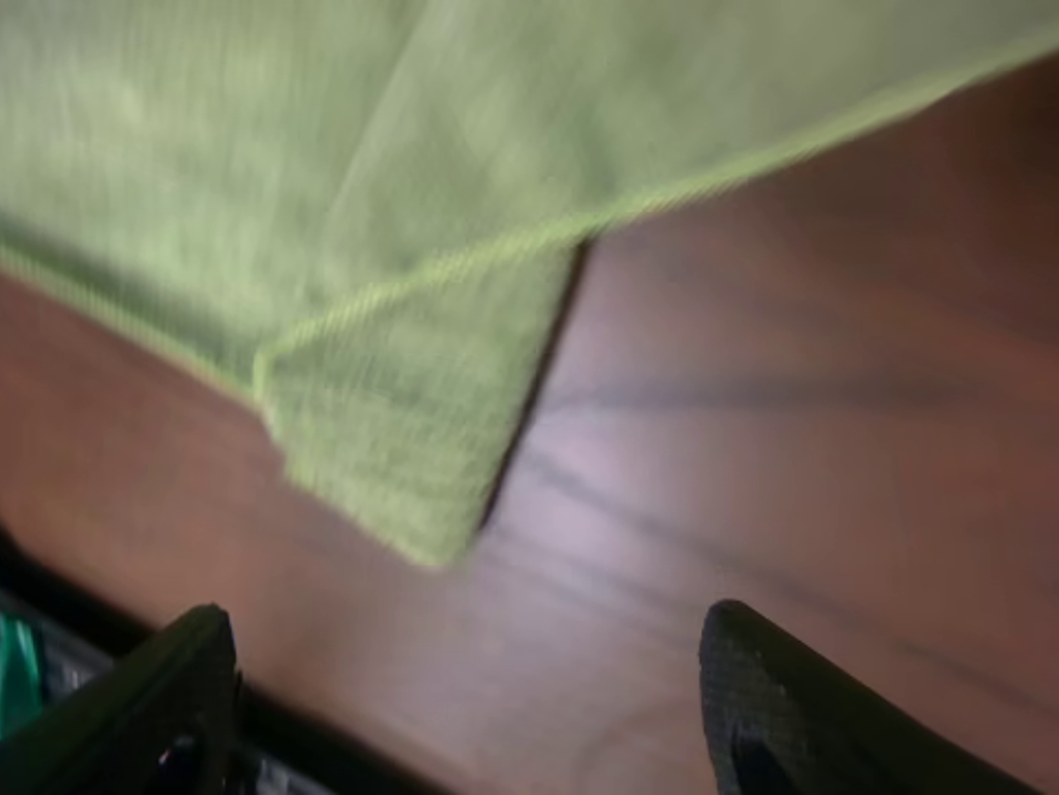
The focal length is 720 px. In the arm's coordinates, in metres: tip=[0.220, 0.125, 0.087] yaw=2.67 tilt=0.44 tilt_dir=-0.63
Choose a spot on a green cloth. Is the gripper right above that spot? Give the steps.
Green cloth: at (301, 179)
Where the gripper would land: (630, 407)
Gap right in the picture ≈ -0.096 m
Gap up in the picture ≈ 0.051 m
Picture right, in the arm's axes = (cos(yaw), sin(yaw)) = (cos(2.67), sin(2.67)) = (-0.891, 0.454)
Picture up, in the arm's axes = (-sin(yaw), cos(yaw)) = (-0.454, -0.891)
Move = gap right × picture right + gap up × picture up = -0.096 × (-0.891, 0.454) + 0.051 × (-0.454, -0.891) = (0.062, -0.089) m
Target = tip + move = (0.220, 0.125) + (0.062, -0.089) = (0.282, 0.036) m
Distance to move = √(0.062² + (-0.089)²) = 0.108 m
Lined up (within 0.02 m)? 0.108 ≥ 0.02, so no
